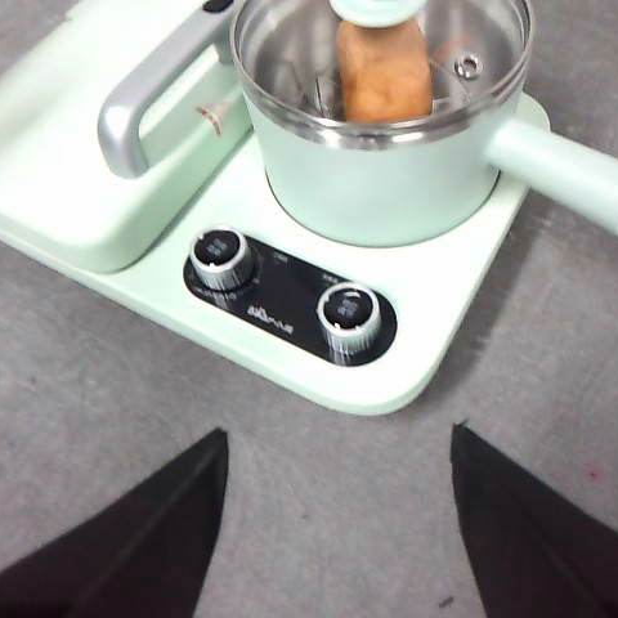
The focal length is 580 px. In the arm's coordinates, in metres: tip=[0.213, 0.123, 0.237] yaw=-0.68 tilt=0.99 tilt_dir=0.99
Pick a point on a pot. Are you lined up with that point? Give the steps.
Pot: pixel (395, 183)
Spot straight below the gripper: (391, 606)
Gap right in the picture ≈ 0.016 m
Gap up in the picture ≈ 0.175 m
Picture right, in the arm's axes = (cos(yaw), sin(yaw)) = (cos(-0.68), sin(-0.68)) = (0.778, -0.629)
Picture up, in the arm's axes = (-sin(yaw), cos(yaw)) = (0.629, 0.778)
Move = gap right × picture right + gap up × picture up = 0.016 × (0.778, -0.629) + 0.175 × (0.629, 0.778) = (0.123, 0.126) m
Target = tip + move = (0.213, 0.123) + (0.123, 0.126) = (0.336, 0.249) m
Distance to move = √(0.123² + 0.126²) = 0.176 m
Lined up (within 0.02 m)? 0.176 ≥ 0.02, so no
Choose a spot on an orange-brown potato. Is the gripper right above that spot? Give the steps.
Orange-brown potato: pixel (384, 61)
Spot straight below the gripper: (391, 606)
Gap right in the picture ≈ 0.014 m
Gap up in the picture ≈ 0.232 m
Picture right, in the arm's axes = (cos(yaw), sin(yaw)) = (cos(-0.68), sin(-0.68)) = (0.778, -0.629)
Picture up, in the arm's axes = (-sin(yaw), cos(yaw)) = (0.629, 0.778)
Move = gap right × picture right + gap up × picture up = 0.014 × (0.778, -0.629) + 0.232 × (0.629, 0.778) = (0.157, 0.172) m
Target = tip + move = (0.213, 0.123) + (0.157, 0.172) = (0.370, 0.295) m
Distance to move = √(0.157² + 0.172²) = 0.233 m
Lined up (within 0.02 m)? 0.233 ≥ 0.02, so no
